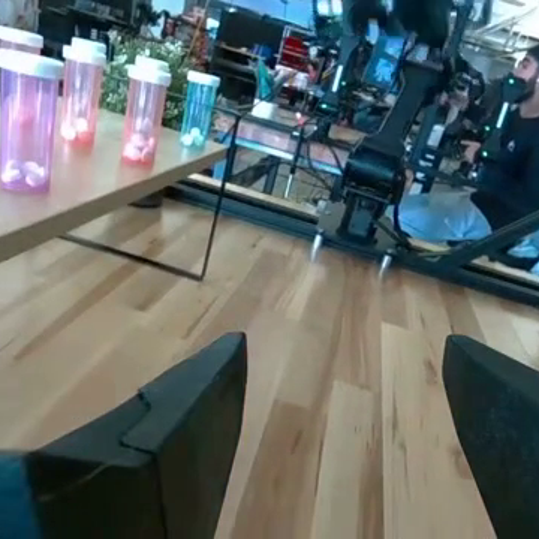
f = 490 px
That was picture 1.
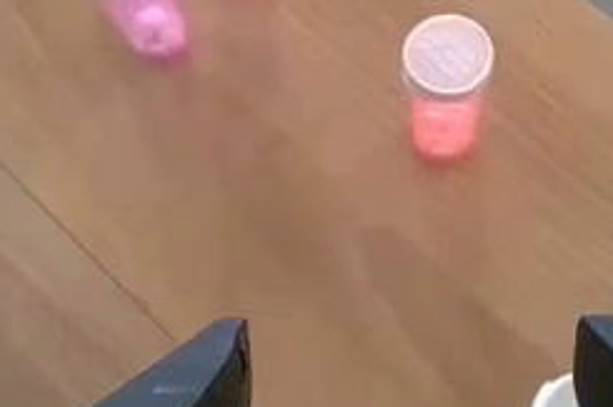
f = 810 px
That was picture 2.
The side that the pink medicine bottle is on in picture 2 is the right.
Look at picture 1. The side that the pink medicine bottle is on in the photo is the left.
